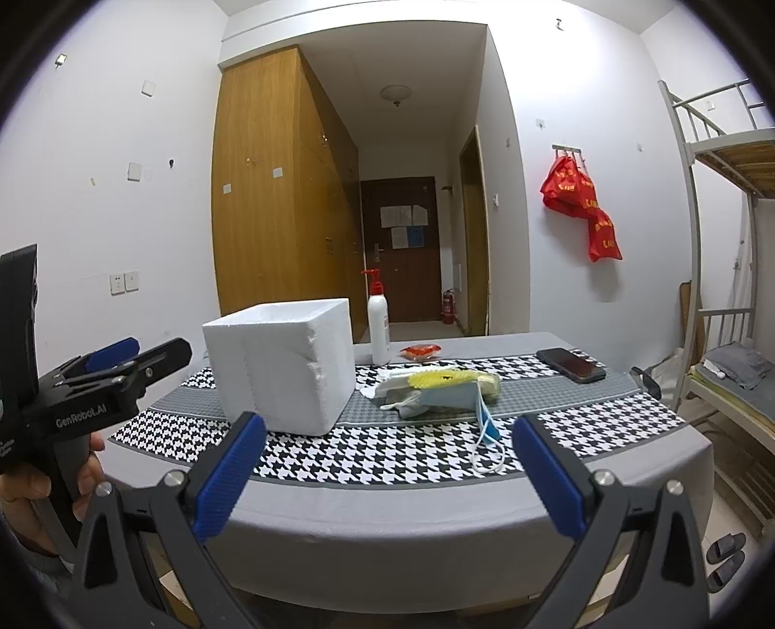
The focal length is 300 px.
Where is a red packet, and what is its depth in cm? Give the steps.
Pixel: (420, 351)
Opposite edges: (399, 354), (439, 352)
Span in pixels = sqrt((439 - 399)^2 + (354 - 352)^2) = 40 px
True span: about 9.0 cm
Depth = focal length * true span / span in pixels = 300 * 9.0 / 40 = 67.5 cm
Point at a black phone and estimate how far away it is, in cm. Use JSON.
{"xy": [572, 364], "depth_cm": 50.2}
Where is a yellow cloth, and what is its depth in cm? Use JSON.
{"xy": [436, 378], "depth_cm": 37.8}
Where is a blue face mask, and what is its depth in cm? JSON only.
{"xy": [487, 419], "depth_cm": 33.5}
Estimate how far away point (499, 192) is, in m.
1.748
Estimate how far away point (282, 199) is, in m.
1.518
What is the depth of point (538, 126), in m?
1.209
